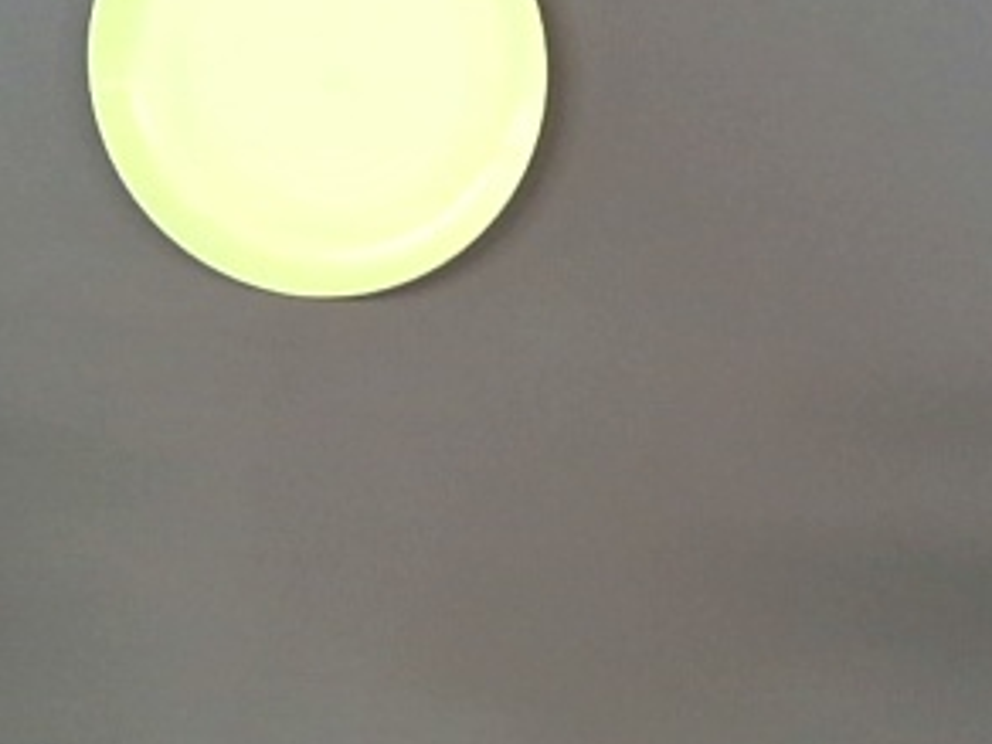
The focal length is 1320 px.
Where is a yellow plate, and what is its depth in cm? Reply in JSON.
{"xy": [324, 62], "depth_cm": 53.8}
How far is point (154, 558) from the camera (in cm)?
59.0
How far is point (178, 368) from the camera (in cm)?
57.0
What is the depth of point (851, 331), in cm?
55.8
